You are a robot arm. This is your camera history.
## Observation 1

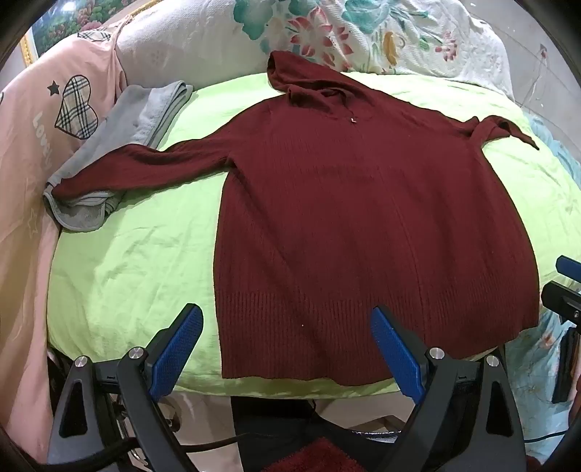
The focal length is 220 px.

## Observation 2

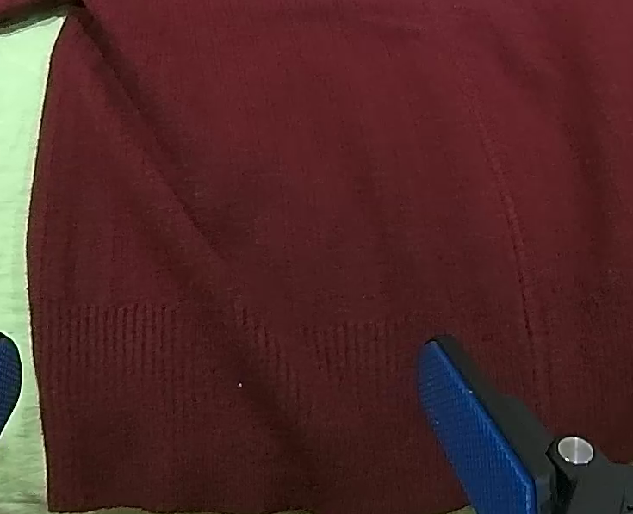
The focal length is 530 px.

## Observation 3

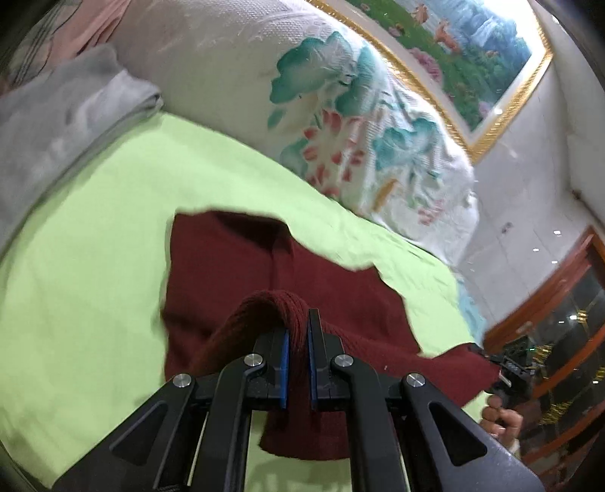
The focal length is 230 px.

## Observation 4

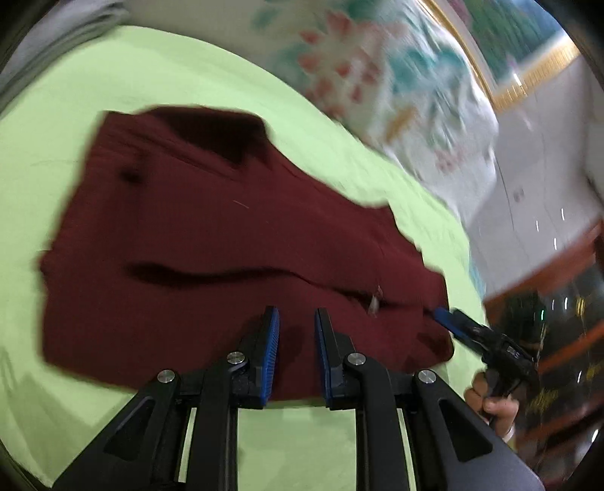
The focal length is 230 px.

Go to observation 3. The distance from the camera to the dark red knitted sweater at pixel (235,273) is 29.8 centimeters.
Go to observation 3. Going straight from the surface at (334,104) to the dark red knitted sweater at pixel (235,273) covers 40.8 centimeters.
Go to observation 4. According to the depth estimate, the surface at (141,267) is 11.5 centimeters from the camera.
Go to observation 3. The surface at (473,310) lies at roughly 144.3 centimeters from the camera.
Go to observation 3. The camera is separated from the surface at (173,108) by 37.9 centimeters.
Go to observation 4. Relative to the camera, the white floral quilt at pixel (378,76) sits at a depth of 33.9 centimeters.
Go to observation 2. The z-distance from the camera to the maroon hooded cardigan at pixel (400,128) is 25.8 centimeters.
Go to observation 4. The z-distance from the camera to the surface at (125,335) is 9.7 centimeters.
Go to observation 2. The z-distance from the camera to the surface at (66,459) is 18.1 centimeters.
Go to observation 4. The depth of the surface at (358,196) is 36.4 centimeters.
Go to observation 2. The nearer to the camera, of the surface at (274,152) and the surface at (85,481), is the surface at (85,481).
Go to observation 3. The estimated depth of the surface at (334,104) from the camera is 43.0 centimeters.
